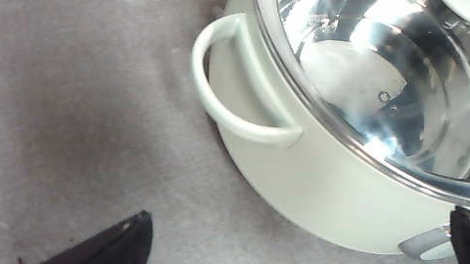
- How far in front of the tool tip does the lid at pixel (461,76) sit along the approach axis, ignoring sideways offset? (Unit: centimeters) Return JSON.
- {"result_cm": 25.5}
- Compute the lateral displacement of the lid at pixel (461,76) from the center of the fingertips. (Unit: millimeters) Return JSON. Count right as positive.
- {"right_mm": 135}
